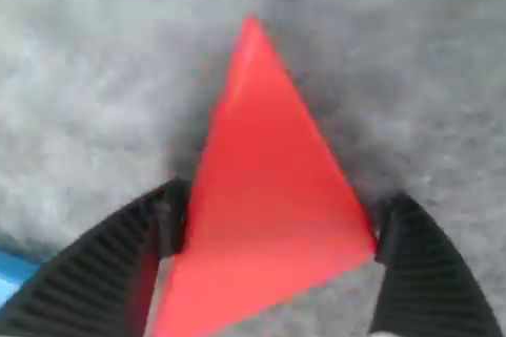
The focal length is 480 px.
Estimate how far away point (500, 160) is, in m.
0.107
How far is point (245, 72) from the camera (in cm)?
9.5
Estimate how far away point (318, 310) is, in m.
0.134
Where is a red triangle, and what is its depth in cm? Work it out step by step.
Position in the image: (277, 222)
Endpoints: (194, 185), (372, 236)
Span in pixels = sqrt((372 - 194)^2 + (236 - 185)^2) = 185 px
Physical span ≈ 4.4 cm
Distance from the camera = focal length * physical span / span in pixels = 480 * 4.4 / 185 = 11.4 cm
